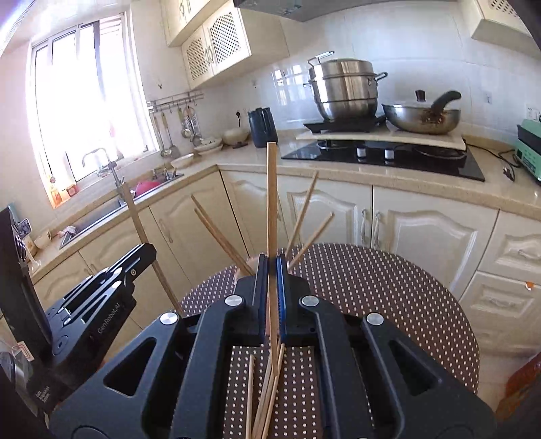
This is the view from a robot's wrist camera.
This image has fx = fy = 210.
distance camera to the dotted table at pixel <389, 287> (centimetres) ... 31.4
distance camera to the point at <131, 164> (centimetres) ... 122.1
distance camera to the point at <399, 198> (centimetres) ... 51.4
